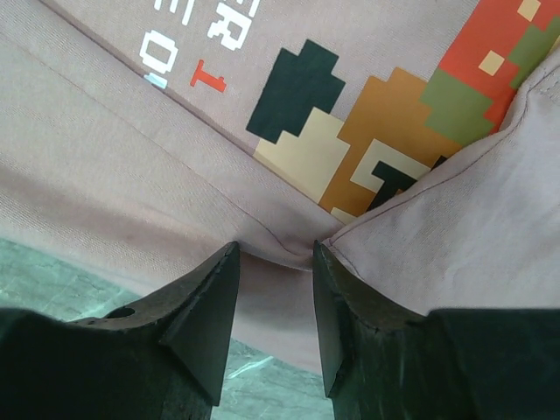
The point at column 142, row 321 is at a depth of 0.068 m.
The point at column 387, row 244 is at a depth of 0.161 m.
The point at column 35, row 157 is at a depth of 0.145 m.
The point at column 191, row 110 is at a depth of 0.139 m.
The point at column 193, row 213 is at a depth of 0.154 m.
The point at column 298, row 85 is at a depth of 0.135 m.
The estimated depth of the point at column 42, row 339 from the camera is 0.037 m.
